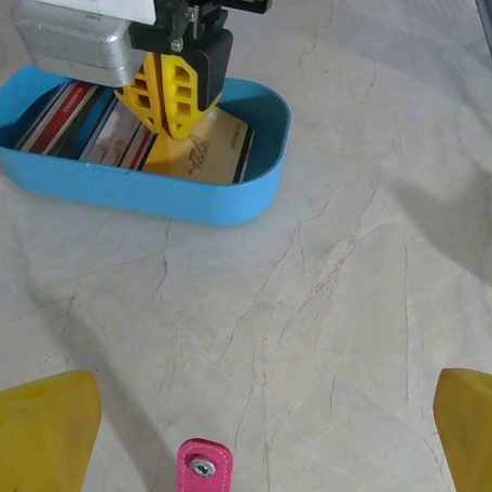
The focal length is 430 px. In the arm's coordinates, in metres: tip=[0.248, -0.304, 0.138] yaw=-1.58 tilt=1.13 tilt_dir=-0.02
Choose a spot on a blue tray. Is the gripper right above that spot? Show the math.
Blue tray: at (164, 195)
Spot straight below the gripper: (255, 482)
Gap right in the image ≈ -0.053 m
Gap up in the image ≈ 0.140 m
Image right, in the arm's axes = (cos(yaw), sin(yaw)) = (cos(-1.58), sin(-1.58)) = (-0.009, -1.000)
Image up, in the arm's axes = (-sin(yaw), cos(yaw)) = (1.000, -0.009)
Move = gap right · image right + gap up · image up = -0.053 · (-0.009, -1.000) + 0.140 · (1.000, -0.009) = (0.140, 0.052) m
Goal = tip + move = (0.248, -0.304) + (0.140, 0.052) = (0.388, -0.252) m
Length of the move = √(0.140² + 0.052²) = 0.149 m
Lined up (within 0.02 m)? 0.149 ≥ 0.02, so no
